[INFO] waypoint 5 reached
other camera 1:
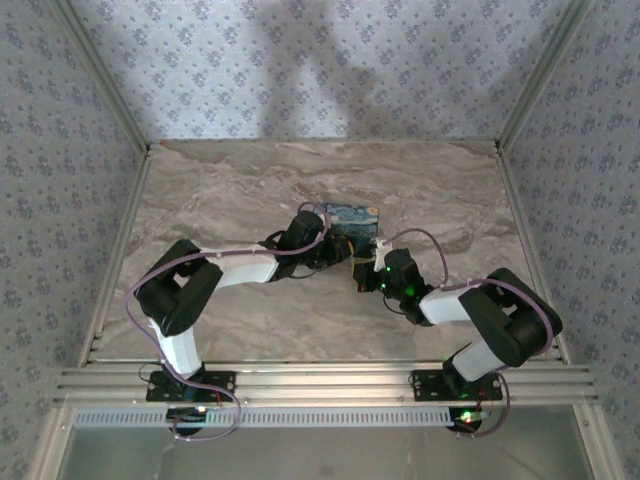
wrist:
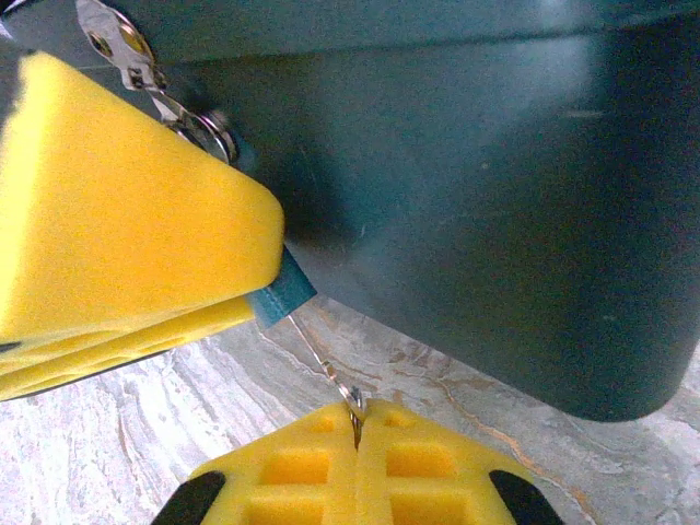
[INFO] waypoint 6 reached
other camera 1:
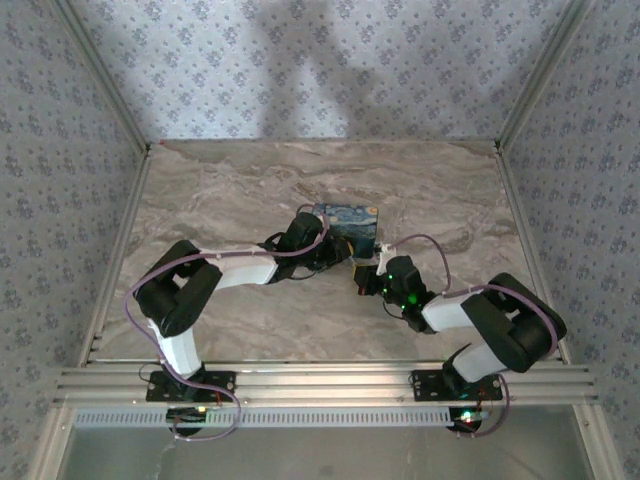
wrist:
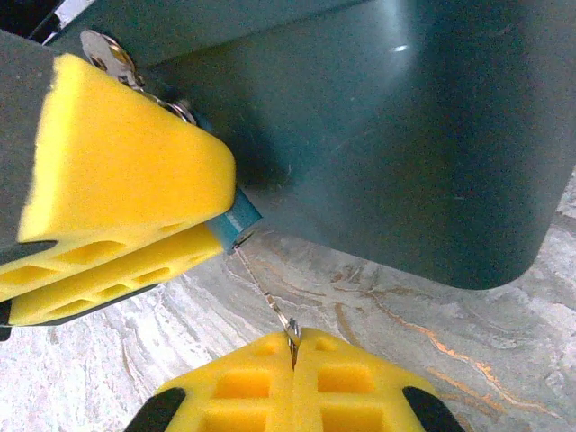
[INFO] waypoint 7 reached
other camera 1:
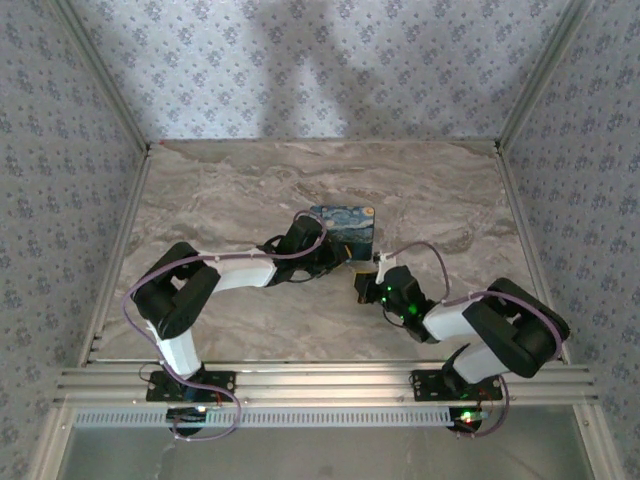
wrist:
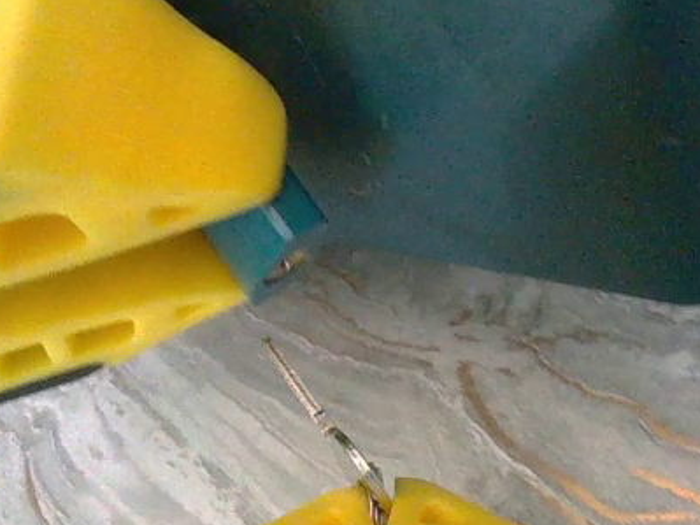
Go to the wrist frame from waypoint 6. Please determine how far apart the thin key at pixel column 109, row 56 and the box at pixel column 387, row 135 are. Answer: approximately 7 cm
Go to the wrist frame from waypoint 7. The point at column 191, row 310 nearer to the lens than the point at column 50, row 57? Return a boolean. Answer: false
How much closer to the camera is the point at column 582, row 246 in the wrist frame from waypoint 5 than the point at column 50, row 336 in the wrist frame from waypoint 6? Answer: 20 cm
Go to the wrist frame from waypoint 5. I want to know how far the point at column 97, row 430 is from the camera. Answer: approximately 19 cm
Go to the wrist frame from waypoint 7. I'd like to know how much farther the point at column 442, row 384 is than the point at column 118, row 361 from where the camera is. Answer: approximately 3 cm
